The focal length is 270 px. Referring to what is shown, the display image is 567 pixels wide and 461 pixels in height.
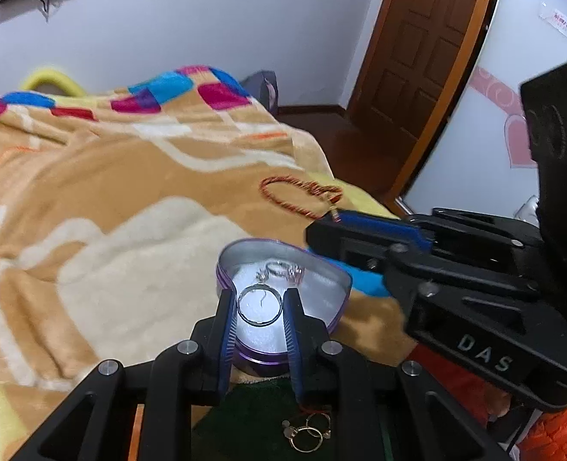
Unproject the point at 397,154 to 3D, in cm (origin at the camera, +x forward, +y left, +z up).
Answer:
(176.5, -84.3, 55.0)

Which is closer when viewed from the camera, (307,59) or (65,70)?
(65,70)

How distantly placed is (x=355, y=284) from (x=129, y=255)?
19.9cm

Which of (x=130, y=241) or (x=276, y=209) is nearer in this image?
(x=130, y=241)

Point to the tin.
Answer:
[321, 266]

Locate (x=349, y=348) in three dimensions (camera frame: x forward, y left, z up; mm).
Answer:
(78, -22, -38)

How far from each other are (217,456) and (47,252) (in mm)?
212

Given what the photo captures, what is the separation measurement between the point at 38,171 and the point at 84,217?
0.10m

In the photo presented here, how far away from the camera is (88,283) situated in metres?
0.17

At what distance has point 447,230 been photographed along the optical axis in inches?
4.82

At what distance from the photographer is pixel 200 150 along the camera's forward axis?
301 millimetres

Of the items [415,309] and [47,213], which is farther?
[47,213]

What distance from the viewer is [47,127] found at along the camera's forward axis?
303mm

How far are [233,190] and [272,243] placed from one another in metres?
0.10

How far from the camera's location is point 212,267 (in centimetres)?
21.3

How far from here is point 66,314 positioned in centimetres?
14.0

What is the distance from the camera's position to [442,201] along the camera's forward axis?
104.1 cm

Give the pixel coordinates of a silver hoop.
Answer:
(260, 305)

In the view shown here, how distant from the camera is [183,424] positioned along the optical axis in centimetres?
4.9
